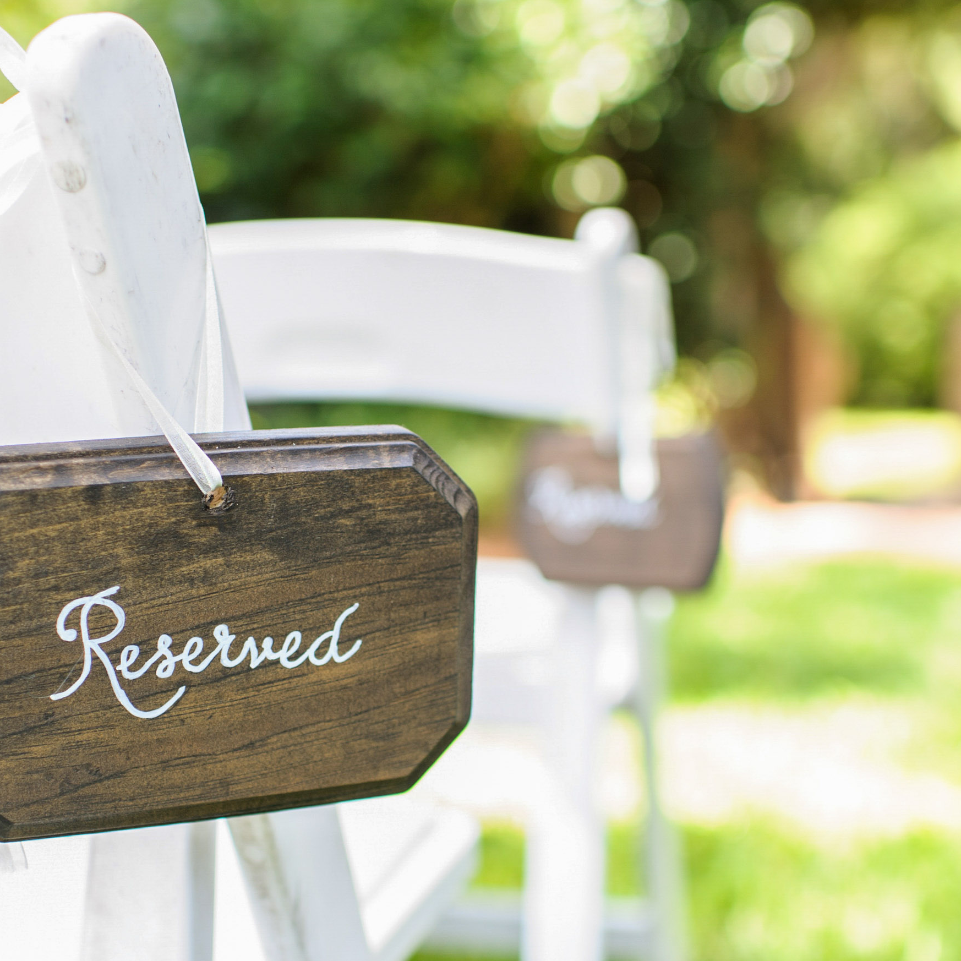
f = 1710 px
Query: How far off is the wooden sign @ (190, 627) from whoever took this picture?
Result: Roughly 60.3 cm.
Query: Of the two, the chair backrest @ (448, 314) and the spot at (341, 935), which one is farther back?
Result: The chair backrest @ (448, 314) is farther.
Query: camera to the spot at (136, 906) longer than camera to the spot at (402, 279)?
Result: nope
Query: the depth at the spot at (313, 955)?
Result: I'd say 72.9 cm.
Query: What's the spatial distance between the wooden sign @ (190, 627) and the spot at (341, 935)?
Result: 19.8 cm
Query: Using depth, how far is the chair backrest @ (448, 314) from the spot at (136, 906)?
Result: Roughly 82.3 cm in a straight line.
